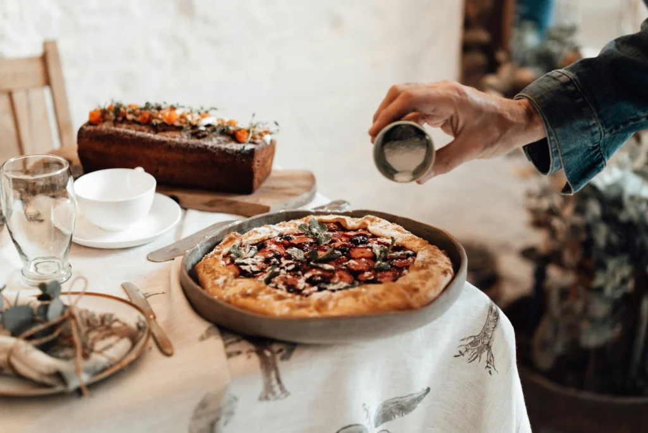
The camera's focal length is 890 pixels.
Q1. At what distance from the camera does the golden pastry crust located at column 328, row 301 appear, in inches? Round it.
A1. approximately 37 in

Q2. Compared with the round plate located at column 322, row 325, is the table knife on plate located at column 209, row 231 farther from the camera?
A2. yes

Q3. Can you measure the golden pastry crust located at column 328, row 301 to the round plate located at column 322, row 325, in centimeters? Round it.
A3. approximately 4 cm

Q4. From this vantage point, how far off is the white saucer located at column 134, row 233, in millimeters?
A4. approximately 1172 mm

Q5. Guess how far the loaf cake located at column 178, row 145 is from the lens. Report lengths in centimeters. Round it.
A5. approximately 134 cm

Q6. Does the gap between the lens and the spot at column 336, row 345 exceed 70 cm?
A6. yes

